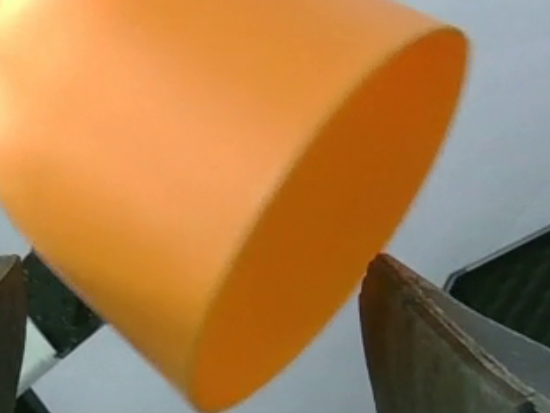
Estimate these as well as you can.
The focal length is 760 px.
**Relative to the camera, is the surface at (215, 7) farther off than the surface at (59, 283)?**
no

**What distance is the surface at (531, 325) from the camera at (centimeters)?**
approx. 67 centimeters

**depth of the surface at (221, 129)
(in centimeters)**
approx. 11 centimeters

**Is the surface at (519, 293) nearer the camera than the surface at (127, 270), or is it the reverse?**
the surface at (127, 270)

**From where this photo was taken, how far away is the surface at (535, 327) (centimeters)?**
approx. 67 centimeters

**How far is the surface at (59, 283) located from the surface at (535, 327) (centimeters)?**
approx. 43 centimeters

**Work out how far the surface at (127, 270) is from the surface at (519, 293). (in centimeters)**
approx. 62 centimeters

